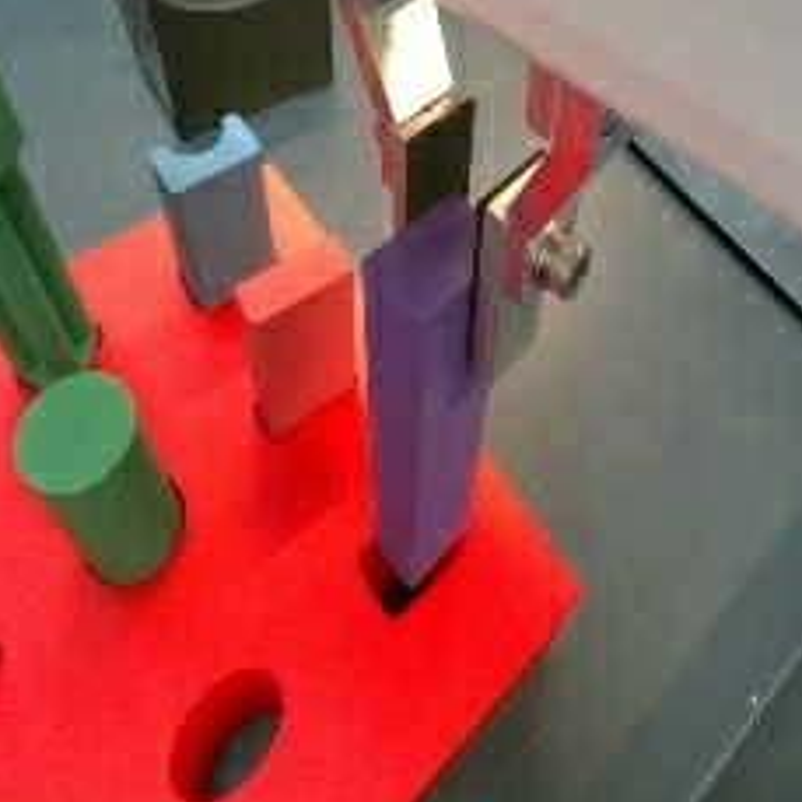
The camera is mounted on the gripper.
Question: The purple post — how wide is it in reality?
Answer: Somewhere near 0.032 m.

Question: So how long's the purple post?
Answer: Around 0.097 m, longest side.

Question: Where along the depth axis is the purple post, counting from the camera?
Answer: Around 0.143 m.

